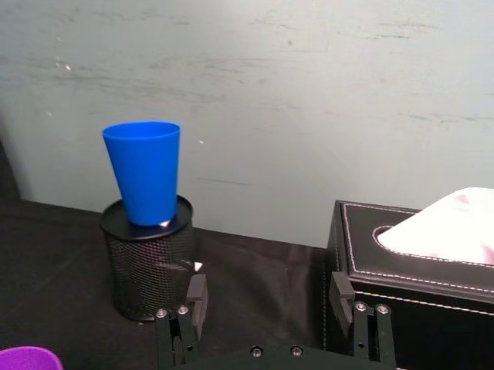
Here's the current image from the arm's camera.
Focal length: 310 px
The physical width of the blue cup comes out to 5.2 centimeters.
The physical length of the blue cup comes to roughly 9.5 centimeters.
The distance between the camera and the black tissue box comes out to 24.0 centimeters.
